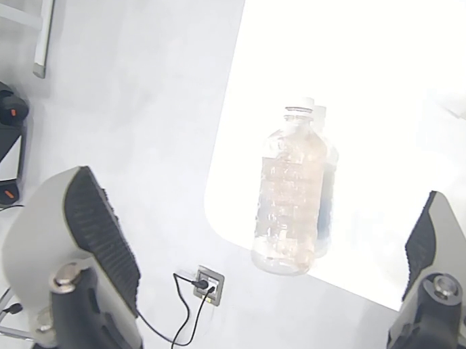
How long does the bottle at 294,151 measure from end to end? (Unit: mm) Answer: 184 mm
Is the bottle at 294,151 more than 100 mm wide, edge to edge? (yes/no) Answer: no
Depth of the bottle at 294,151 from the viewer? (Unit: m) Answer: 0.342 m
